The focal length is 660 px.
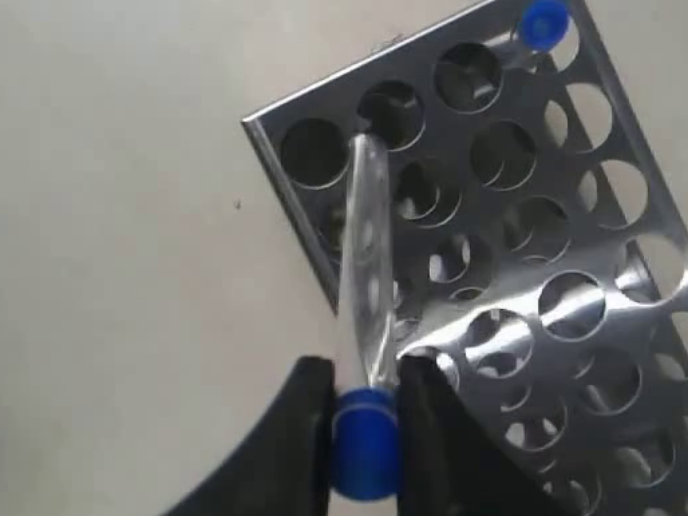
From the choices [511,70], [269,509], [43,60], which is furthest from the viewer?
[43,60]

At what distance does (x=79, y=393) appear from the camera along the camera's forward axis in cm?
28.7

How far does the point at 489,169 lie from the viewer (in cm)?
20.2

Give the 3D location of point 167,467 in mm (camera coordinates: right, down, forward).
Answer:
(-75, 89, 291)

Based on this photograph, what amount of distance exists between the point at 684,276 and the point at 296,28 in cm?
17.8

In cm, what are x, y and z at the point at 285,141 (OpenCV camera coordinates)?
(-1.7, -3.5, 19.7)

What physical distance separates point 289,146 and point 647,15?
0.601ft

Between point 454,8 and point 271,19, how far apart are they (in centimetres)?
7.8

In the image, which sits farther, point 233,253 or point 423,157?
point 233,253

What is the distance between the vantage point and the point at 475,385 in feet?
0.681

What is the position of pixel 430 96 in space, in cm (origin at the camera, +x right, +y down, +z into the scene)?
(2.6, -4.8, 19.5)

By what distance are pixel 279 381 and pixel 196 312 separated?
0.152 ft

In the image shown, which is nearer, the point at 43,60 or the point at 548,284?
the point at 548,284

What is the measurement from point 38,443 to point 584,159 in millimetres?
245

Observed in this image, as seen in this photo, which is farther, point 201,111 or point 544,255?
point 201,111

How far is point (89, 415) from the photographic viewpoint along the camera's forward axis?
288 mm

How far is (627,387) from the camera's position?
0.209m

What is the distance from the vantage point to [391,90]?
196 mm

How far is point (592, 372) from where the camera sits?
0.685ft

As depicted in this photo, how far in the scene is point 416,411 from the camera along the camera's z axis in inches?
3.80

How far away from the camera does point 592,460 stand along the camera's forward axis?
0.211 metres

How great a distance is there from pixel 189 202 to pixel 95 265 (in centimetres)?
4.7

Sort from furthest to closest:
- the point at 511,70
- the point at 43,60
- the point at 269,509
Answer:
the point at 43,60 → the point at 511,70 → the point at 269,509
